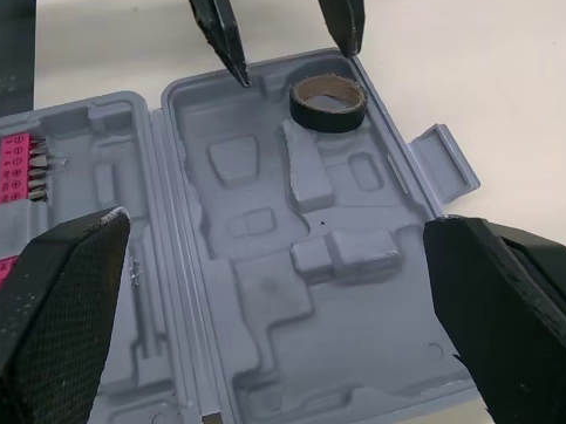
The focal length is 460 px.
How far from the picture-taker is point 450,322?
9.3 cm

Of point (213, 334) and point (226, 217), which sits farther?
point (226, 217)

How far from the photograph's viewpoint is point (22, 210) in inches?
8.77

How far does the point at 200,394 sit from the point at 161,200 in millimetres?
92

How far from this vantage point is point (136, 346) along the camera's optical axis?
0.197 m

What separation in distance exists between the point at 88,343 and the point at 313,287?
0.152 meters

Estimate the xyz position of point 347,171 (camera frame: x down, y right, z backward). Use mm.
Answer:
(-22, 34, -248)

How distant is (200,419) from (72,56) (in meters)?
0.259

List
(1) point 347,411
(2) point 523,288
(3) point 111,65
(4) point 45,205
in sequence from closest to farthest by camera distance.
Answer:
(2) point 523,288 → (1) point 347,411 → (4) point 45,205 → (3) point 111,65

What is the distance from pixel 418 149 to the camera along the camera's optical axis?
9.29 inches

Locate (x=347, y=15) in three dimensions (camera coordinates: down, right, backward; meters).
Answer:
(-0.099, 0.032, -0.229)

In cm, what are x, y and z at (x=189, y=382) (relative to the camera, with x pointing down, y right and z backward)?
(6.8, -3.7, -18.3)

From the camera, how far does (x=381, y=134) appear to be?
24.9 centimetres

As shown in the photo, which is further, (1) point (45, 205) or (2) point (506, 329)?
(1) point (45, 205)

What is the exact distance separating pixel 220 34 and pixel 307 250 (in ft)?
0.359

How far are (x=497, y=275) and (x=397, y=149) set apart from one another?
0.176 m

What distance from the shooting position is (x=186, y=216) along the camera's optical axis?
221 millimetres

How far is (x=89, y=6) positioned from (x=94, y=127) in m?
0.142

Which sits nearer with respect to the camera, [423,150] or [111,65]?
[423,150]

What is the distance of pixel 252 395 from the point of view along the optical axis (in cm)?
19.7

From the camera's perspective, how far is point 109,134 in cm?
26.1

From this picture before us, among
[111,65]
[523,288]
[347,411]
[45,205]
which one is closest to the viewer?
[523,288]

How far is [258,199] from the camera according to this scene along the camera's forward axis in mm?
243
